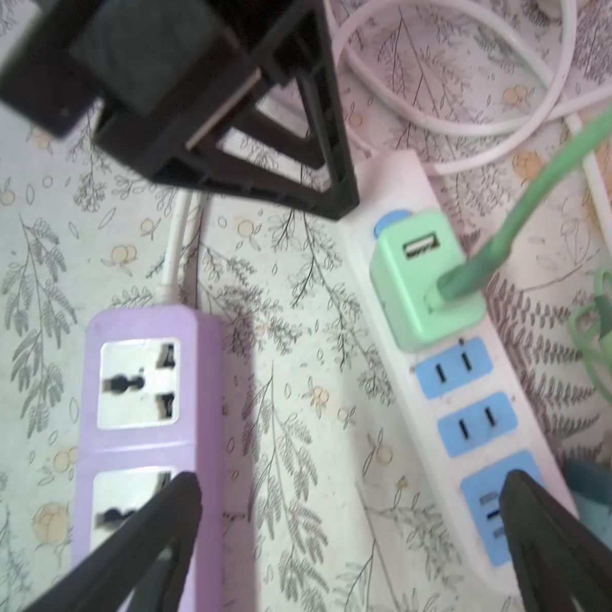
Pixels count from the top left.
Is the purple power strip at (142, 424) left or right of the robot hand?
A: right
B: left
B
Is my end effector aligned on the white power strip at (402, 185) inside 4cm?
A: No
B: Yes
A
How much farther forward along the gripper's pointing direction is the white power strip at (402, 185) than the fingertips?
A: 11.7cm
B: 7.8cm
A
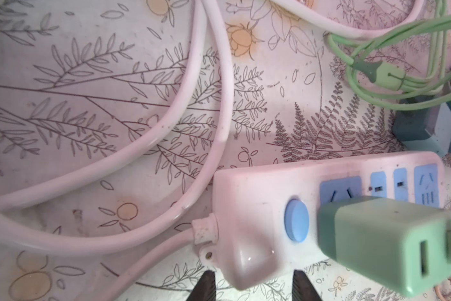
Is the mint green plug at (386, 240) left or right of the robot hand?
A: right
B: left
A
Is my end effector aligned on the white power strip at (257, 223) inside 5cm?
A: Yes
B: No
A
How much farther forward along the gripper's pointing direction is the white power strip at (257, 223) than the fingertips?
1.0cm
